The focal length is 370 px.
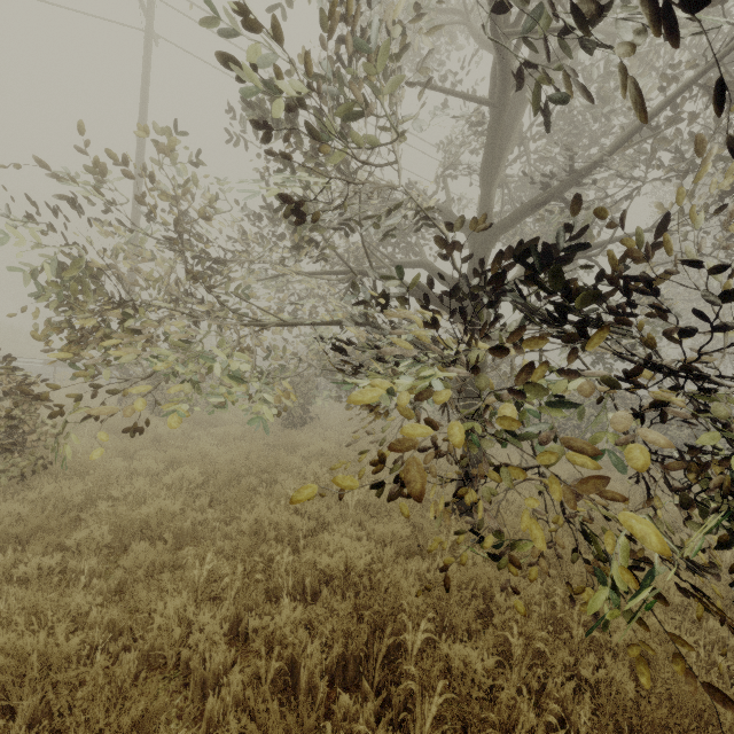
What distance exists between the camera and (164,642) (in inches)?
130

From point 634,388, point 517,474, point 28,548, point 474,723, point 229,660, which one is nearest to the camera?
point 517,474

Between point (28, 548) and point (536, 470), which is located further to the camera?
point (536, 470)

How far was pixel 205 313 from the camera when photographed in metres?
5.28

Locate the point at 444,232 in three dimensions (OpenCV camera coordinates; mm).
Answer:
(747, -1301, 3543)

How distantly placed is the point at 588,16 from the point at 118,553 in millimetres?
6816

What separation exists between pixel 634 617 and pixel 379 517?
544cm

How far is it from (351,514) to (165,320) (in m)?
4.33

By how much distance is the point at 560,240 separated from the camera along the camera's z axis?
2369 mm

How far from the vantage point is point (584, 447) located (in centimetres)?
199

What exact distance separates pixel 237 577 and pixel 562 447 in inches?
136

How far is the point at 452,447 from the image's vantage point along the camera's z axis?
277 cm

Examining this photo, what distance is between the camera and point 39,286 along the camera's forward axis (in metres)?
4.50

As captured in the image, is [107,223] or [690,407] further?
[690,407]

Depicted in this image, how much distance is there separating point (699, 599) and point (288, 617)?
3.36 m

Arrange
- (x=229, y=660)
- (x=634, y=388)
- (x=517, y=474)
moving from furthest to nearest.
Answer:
(x=229, y=660)
(x=634, y=388)
(x=517, y=474)

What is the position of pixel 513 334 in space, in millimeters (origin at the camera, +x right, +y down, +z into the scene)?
(833, -186, 2090)

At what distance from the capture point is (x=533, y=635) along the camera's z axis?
358 centimetres

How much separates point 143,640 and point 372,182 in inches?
184

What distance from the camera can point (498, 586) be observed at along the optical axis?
15.8 ft

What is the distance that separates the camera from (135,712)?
2396mm

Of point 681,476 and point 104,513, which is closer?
point 104,513

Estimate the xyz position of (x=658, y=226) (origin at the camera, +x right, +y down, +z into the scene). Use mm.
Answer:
(2114, -1018, 2658)
